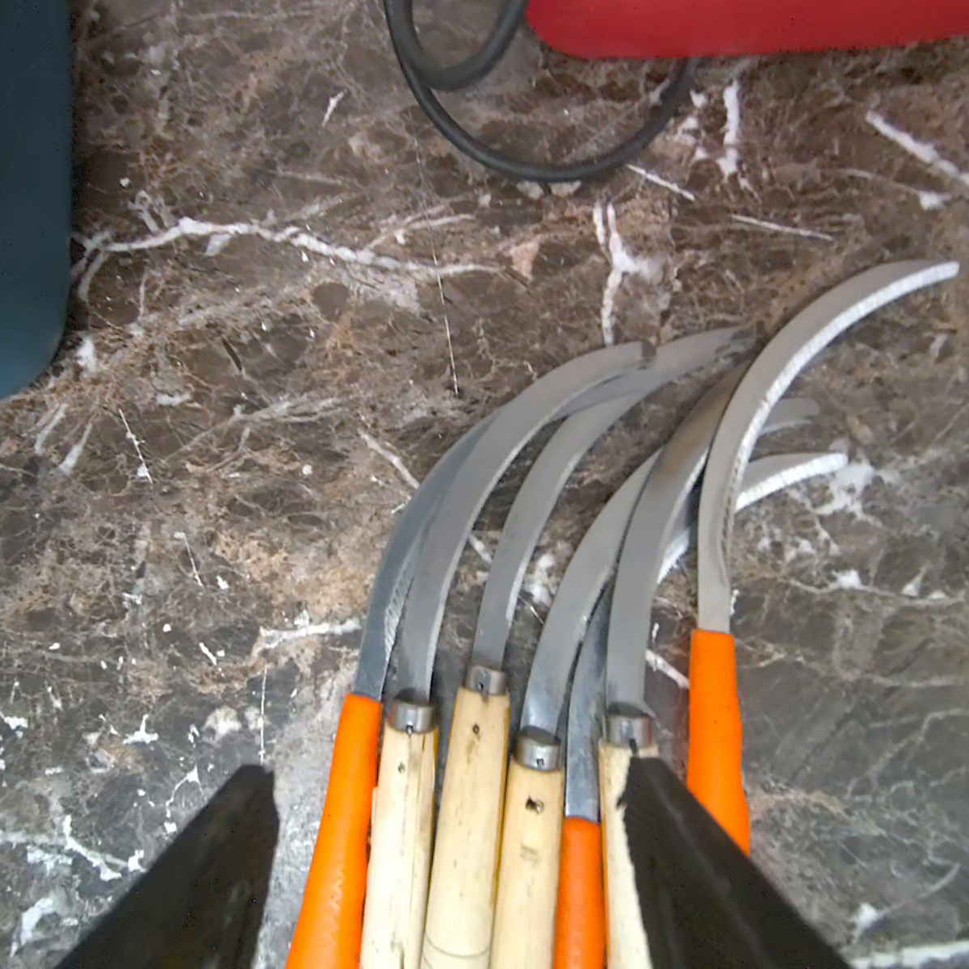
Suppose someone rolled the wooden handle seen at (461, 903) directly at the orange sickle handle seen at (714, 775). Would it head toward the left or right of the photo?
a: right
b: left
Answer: a
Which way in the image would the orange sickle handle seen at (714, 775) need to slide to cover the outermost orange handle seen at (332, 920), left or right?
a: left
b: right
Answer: a
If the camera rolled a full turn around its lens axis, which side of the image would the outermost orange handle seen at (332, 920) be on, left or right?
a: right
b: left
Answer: b
